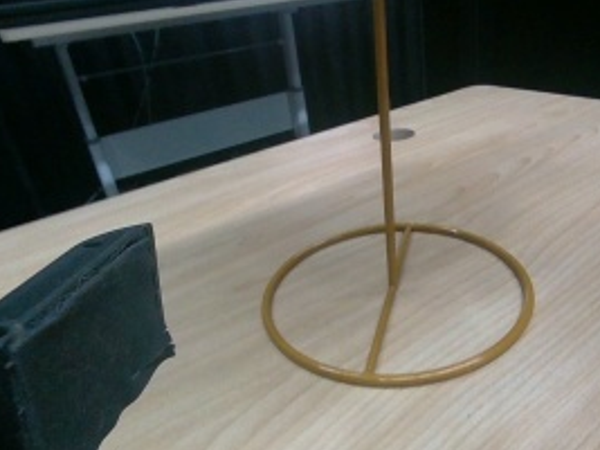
Estimate the camera's range to pixel column 479, row 16. Answer: 145.8 cm
Need to know the nearer one: pixel column 475, row 313 or pixel column 452, row 397. Answer: pixel column 452, row 397
I need to know which is nearer the camera, pixel column 61, row 390 or pixel column 19, row 262. Answer: pixel column 61, row 390
Estimate how far from the lens pixel column 108, row 192 is. Answer: 170.9 cm
